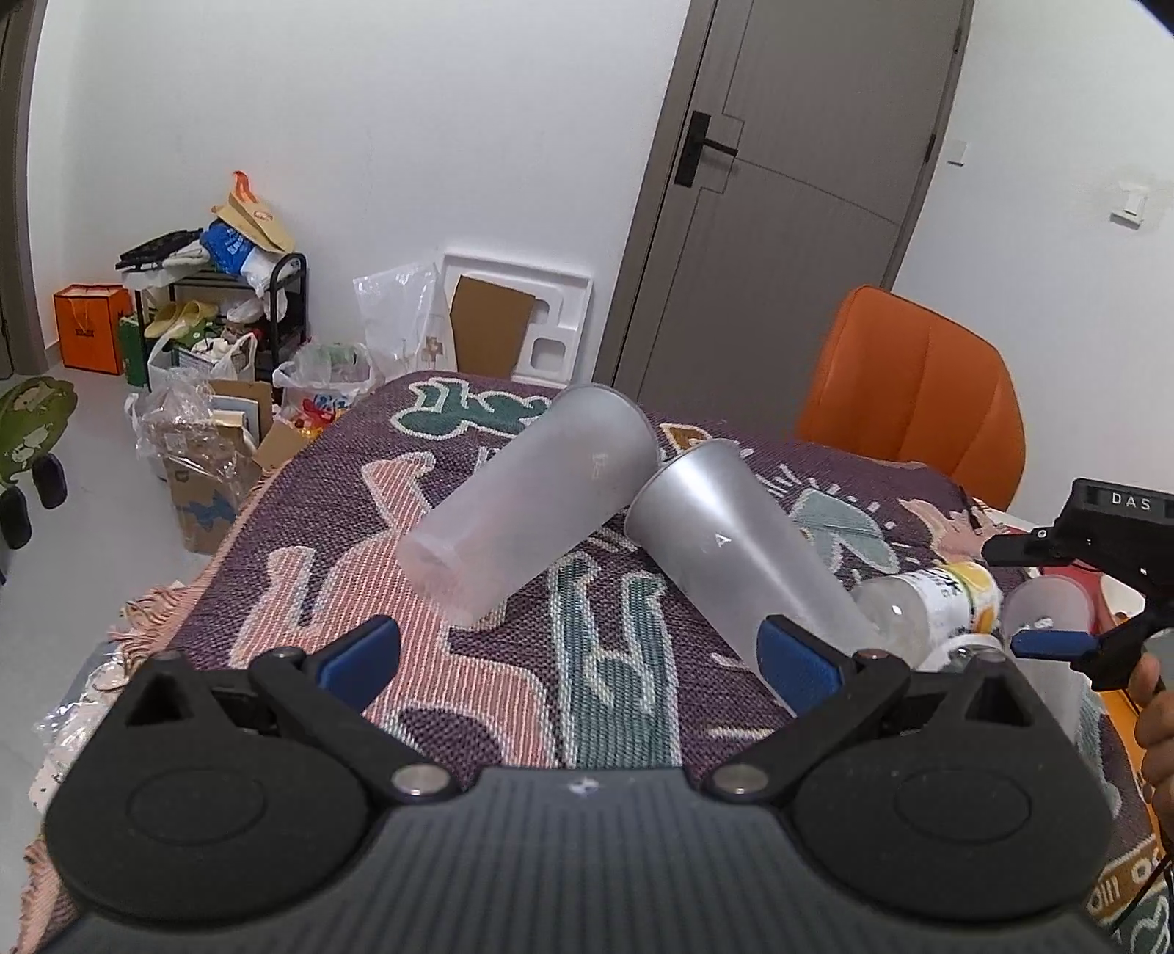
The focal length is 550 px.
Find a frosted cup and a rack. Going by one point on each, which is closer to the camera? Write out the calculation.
Frosted cup: at (585, 459), depth ≈ 28.9 cm
Rack: at (283, 339), depth ≈ 143.9 cm
Compare the depths: 28.9 < 143.9
Closer to the camera: frosted cup
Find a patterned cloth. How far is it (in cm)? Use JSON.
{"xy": [596, 667], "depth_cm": 25.4}
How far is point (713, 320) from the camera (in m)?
1.56
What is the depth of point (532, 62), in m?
1.13
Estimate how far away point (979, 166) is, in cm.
100.3
